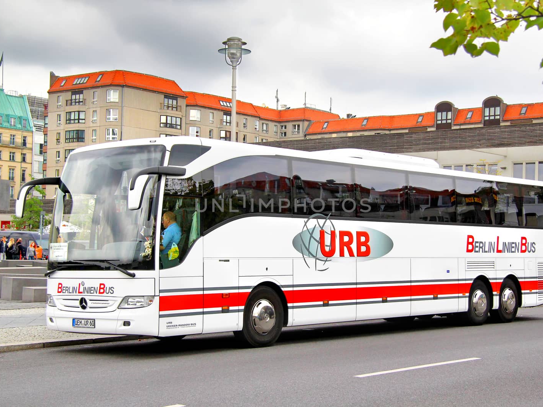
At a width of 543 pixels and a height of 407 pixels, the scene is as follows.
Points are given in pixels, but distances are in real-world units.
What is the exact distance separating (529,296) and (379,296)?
6356mm

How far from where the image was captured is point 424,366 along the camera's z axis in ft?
34.2

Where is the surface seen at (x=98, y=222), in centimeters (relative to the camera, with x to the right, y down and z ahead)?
(-270, 30, 1130)

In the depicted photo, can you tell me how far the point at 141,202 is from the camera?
11.0 m

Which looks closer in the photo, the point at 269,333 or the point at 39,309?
the point at 269,333

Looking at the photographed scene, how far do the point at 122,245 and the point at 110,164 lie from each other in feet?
4.92

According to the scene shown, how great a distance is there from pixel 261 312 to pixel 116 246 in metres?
2.98

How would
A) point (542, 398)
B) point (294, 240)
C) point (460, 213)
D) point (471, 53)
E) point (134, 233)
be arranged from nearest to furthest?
1. point (471, 53)
2. point (542, 398)
3. point (134, 233)
4. point (294, 240)
5. point (460, 213)

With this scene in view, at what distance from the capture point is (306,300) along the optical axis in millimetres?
13500

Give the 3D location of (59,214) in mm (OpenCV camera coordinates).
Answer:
(-3487, 176, 11941)

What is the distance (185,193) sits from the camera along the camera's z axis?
11.6 meters

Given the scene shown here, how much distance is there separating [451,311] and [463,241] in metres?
1.71

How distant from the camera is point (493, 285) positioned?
59.9 ft

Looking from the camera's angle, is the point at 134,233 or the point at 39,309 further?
the point at 39,309

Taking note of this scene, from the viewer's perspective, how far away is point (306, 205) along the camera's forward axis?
13742mm

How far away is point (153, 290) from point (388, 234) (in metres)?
6.16

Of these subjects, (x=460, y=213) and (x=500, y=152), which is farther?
(x=500, y=152)

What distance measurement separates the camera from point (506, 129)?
49061 mm

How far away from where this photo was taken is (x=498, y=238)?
18358 mm

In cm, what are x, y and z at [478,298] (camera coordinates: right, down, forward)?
(510, 234, 1774)

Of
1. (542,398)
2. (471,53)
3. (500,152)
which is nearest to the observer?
(471,53)

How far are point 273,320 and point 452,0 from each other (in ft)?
27.8

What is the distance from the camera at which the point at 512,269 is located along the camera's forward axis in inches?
740
